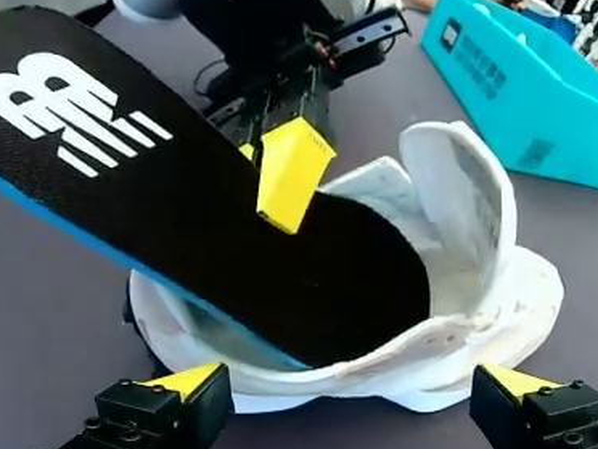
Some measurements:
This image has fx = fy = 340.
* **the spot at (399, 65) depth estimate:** 48.5 centimeters
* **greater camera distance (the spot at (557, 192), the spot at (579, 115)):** the spot at (557, 192)
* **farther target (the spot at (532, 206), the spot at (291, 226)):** the spot at (532, 206)
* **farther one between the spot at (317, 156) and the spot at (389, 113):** the spot at (389, 113)
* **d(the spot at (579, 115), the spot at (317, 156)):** 35.7 centimeters
